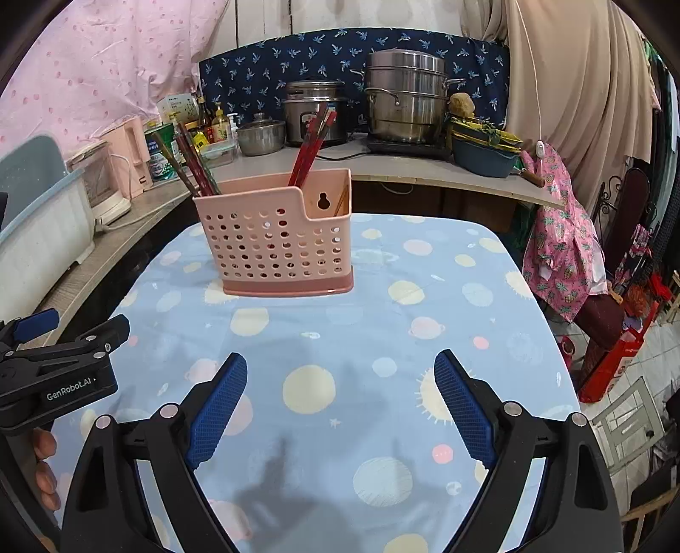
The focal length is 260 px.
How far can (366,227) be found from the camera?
1.562 ft

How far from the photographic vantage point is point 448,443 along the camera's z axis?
19.3 cm

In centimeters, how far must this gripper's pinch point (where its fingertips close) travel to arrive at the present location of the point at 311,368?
14.6

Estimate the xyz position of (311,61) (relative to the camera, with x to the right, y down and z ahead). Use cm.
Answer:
(-13.2, -97.5, 83.4)

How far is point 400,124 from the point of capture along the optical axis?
2.327 ft

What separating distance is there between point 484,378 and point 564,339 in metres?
0.785

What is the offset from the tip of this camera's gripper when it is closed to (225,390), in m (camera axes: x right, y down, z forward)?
(-0.046, 0.004, -0.040)

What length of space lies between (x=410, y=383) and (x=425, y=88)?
0.814 metres

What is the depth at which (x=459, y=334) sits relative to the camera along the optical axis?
284 millimetres

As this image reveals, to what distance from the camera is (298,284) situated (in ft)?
1.111

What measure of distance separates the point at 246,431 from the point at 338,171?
30.4 cm

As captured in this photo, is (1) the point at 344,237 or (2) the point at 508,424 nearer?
(2) the point at 508,424

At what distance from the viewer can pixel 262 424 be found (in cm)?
21.6

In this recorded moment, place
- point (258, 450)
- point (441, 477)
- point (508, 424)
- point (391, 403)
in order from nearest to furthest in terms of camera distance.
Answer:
point (508, 424), point (441, 477), point (258, 450), point (391, 403)

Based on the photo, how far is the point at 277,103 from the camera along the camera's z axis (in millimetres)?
1009

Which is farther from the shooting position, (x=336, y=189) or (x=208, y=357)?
(x=336, y=189)

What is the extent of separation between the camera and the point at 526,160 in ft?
2.665

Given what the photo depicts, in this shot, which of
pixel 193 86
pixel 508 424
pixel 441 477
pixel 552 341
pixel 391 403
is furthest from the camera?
pixel 193 86

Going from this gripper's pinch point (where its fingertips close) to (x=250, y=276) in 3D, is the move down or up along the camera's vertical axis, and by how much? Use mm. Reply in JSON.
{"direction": "up", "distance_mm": 49}

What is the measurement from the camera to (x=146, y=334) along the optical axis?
0.971 feet

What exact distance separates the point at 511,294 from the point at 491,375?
0.152 meters

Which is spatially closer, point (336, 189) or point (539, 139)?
point (336, 189)

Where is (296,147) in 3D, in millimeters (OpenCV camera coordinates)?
(-177, -532, 905)

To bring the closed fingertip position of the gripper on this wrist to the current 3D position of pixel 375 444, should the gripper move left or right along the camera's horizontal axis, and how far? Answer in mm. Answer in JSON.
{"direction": "right", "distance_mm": 28}

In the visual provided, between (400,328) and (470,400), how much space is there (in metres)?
0.222

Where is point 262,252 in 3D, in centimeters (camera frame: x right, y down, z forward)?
(-9.6, -4.0, 30.7)

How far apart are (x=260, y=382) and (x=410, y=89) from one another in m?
0.836
